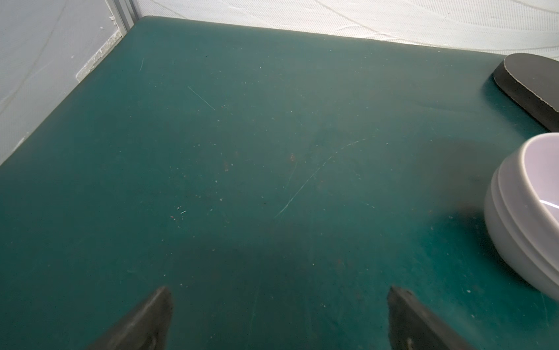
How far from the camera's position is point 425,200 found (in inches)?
7.70

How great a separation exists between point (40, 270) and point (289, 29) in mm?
399

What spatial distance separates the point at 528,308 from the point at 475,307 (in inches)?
1.48

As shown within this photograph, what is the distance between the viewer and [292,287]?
0.151m

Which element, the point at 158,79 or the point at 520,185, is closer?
the point at 520,185

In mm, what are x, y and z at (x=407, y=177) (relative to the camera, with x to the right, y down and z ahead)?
(121, 2, 208)

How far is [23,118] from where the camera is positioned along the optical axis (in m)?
0.248

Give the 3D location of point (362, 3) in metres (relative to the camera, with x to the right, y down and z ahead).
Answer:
(0.127, -0.247, 0.340)

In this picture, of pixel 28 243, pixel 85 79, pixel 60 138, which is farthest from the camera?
pixel 85 79

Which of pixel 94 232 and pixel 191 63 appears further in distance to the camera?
pixel 191 63

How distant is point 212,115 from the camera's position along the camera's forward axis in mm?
243

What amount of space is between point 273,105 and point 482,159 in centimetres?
22.6

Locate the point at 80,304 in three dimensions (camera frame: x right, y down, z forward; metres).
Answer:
(-0.124, 0.076, 0.140)

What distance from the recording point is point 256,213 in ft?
0.591

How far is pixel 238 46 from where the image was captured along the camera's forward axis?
0.326 metres

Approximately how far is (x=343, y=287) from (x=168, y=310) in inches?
4.41

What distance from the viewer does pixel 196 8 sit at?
361 millimetres

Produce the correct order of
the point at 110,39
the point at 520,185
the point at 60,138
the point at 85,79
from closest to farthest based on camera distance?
the point at 520,185, the point at 60,138, the point at 85,79, the point at 110,39

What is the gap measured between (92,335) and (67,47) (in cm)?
34.0

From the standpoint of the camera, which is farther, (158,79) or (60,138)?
(158,79)

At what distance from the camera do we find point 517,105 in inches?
11.20

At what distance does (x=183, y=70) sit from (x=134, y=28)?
5.49 inches

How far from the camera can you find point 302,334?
0.136 metres
